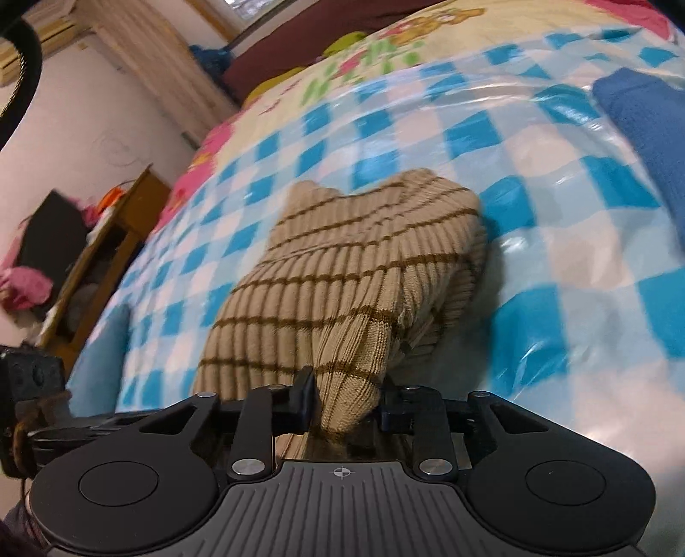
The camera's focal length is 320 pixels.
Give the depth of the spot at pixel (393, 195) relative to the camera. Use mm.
around 190 millimeters

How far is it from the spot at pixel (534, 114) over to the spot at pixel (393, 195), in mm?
around 188 millimeters

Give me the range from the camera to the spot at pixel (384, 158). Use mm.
around 326 millimeters

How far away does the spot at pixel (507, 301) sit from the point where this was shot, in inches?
around 6.5 inches

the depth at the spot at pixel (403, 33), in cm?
around 63.5 centimeters

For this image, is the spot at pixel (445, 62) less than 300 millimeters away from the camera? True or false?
false

